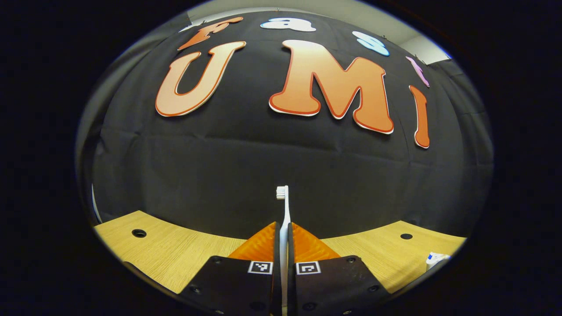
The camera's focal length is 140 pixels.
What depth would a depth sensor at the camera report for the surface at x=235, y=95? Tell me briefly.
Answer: That's 0.295 m.
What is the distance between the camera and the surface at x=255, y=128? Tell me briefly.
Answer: I'd estimate 0.309 m.
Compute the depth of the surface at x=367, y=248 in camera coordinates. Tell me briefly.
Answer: Its depth is about 0.280 m.
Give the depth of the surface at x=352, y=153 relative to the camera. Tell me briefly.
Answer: About 0.334 m from the camera.
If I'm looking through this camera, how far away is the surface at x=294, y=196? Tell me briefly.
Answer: 0.334 m.
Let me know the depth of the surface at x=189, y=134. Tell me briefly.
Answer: 0.297 m.
